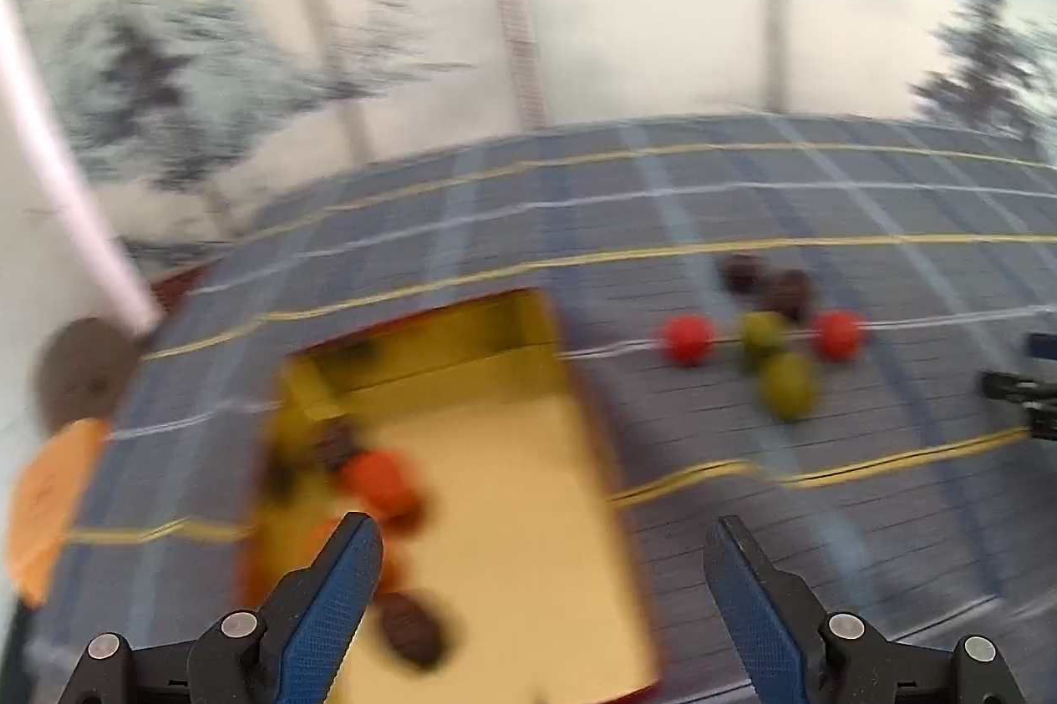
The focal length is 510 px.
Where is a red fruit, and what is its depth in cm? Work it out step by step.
Pixel: (688, 335)
Opposite edges: (661, 340), (713, 340)
Size in pixels = 713 - 661 = 52 px
True size ≈ 3.1 cm
Depth = focal length * true size / size in pixels = 510 * 3.1 / 52 = 30.4 cm
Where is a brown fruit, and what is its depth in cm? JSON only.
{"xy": [410, 629], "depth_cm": 20.0}
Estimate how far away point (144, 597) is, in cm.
24.2
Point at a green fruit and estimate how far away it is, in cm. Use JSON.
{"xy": [786, 380], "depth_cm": 25.2}
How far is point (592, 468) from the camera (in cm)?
27.0
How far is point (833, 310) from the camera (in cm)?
32.0
